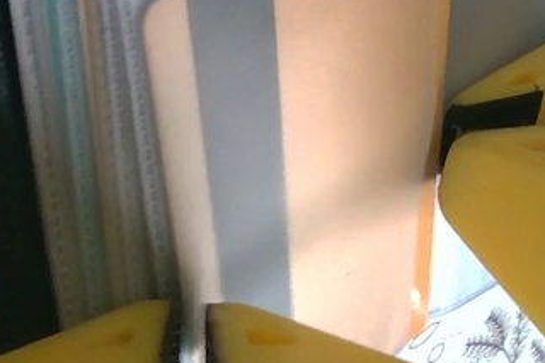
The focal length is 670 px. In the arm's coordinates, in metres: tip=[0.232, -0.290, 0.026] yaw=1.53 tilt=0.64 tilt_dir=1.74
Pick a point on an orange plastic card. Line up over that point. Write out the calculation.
Orange plastic card: pixel (344, 121)
Spot straight below the gripper: (143, 287)
Error right in the picture ≈ 0.028 m
Error up in the picture ≈ 0.025 m
Picture right, in the arm's axes = (cos(yaw), sin(yaw)) = (cos(1.53), sin(1.53)) = (0.041, 0.999)
Picture up, in the arm's axes = (-sin(yaw), cos(yaw)) = (-0.999, 0.041)
Move = error right × picture right + error up × picture up = 0.028 × (0.041, 0.999) + 0.025 × (-0.999, 0.041) = (-0.024, 0.029) m
Target = tip + move = (0.232, -0.290) + (-0.024, 0.029) = (0.208, -0.261) m
Length of the move = √((-0.024)² + 0.029²) = 0.038 m
Lined up already (within 0.02 m)? 0.038 ≥ 0.02, so no
